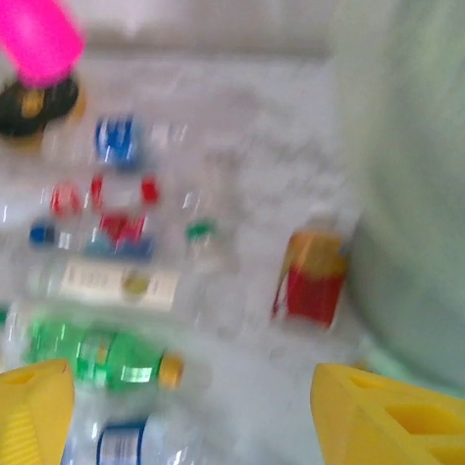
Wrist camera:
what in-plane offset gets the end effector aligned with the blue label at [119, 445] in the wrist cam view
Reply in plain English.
The alignment correction needed for the blue label at [119, 445] in the end effector's frame is 6.3 centimetres left and 23.0 centimetres down.
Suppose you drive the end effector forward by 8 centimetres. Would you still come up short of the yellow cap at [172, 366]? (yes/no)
yes
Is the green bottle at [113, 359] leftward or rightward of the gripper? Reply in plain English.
To bring the tool in line with the green bottle at [113, 359], nudge it left.
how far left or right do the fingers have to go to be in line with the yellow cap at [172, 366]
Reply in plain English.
Measured left/right from the fingertips, the yellow cap at [172, 366] sits 1.9 centimetres left.
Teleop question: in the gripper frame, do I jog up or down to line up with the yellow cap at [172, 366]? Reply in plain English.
In the gripper's own frame, the vertical direction toward the yellow cap at [172, 366] is down.
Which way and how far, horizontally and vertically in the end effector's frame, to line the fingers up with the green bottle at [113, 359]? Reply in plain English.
The in-plane displacement from the gripper axis to the green bottle at [113, 359] amounts to 7.3 centimetres left and 18.2 centimetres down.
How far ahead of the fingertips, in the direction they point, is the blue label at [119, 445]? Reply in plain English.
Projected onto the approach axis, the distance from the fingertips to the blue label at [119, 445] comes to 15.1 centimetres.
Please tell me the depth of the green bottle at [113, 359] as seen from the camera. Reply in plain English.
The green bottle at [113, 359] is at a depth of 35.4 centimetres.
